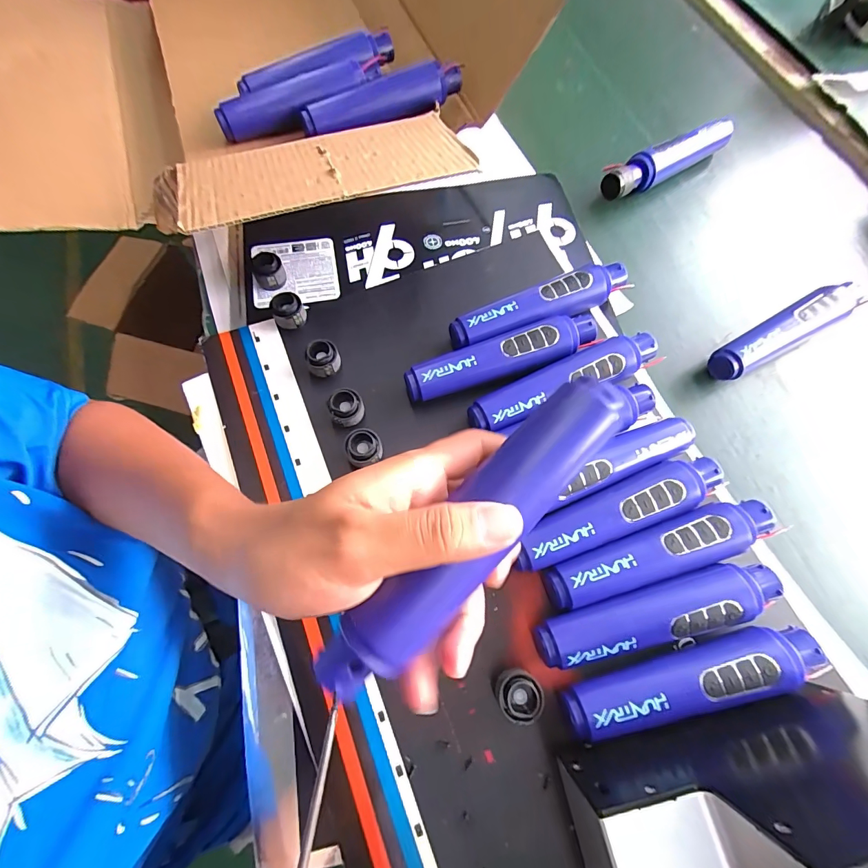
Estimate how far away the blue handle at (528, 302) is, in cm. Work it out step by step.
Opposite edges: (450, 337), (627, 274)
True size ≈ 17.5 cm
Apparent size = sqrt((627 - 450)^2 + (337 - 274)^2) = 188 px
Focal length ≈ 390 px
Depth = focal length * true size / apparent size = 390 * 17.5 / 188 = 36.3 cm
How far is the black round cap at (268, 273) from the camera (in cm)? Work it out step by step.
Opposite edges: (268, 251), (268, 290)
True size ≈ 3.9 cm
Apparent size = 290 - 251 = 39 px
Depth = focal length * true size / apparent size = 390 * 3.9 / 39 = 39.0 cm
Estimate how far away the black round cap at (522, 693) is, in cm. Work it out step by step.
Opposite edges: (519, 668), (519, 724)
True size ≈ 3.7 cm
Apparent size = 724 - 668 = 56 px
Depth = focal length * true size / apparent size = 390 * 3.7 / 56 = 25.8 cm
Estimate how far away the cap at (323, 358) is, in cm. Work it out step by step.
Opposite edges: (323, 339), (323, 378)
True size ≈ 3.4 cm
Apparent size = 378 - 339 = 39 px
Depth = focal length * true size / apparent size = 390 * 3.4 / 39 = 34.0 cm
